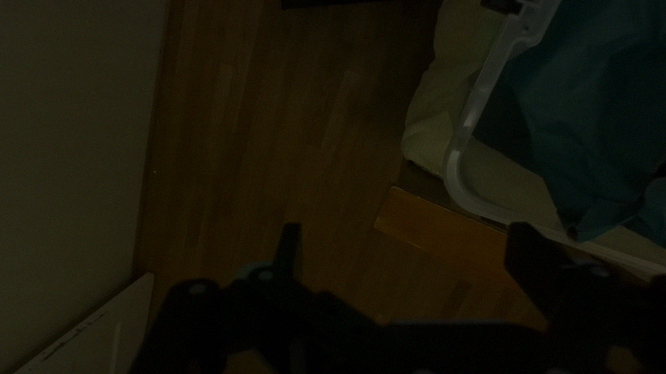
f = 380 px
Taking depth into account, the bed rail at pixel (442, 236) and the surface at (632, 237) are 227 mm apart.
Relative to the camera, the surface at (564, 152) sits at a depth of 292 mm.
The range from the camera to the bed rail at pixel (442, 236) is 494 mm.
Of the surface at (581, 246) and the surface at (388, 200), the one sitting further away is the surface at (388, 200).
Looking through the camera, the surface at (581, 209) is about 286 mm away.
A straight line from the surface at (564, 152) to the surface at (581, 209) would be 44 mm long.
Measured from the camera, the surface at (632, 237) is 284 mm away.
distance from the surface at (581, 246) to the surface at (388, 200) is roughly 241 mm
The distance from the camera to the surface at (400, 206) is 495 mm.
